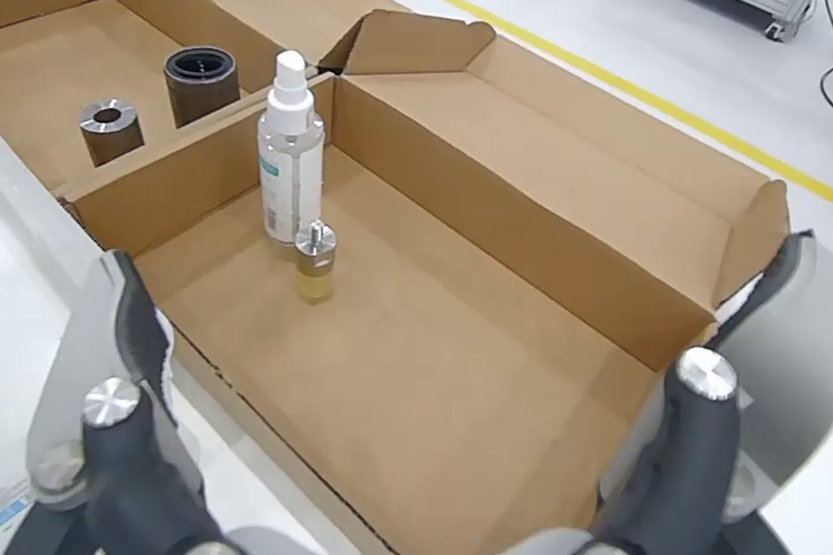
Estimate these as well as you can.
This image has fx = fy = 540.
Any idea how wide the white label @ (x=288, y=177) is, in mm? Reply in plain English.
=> 37 mm wide.
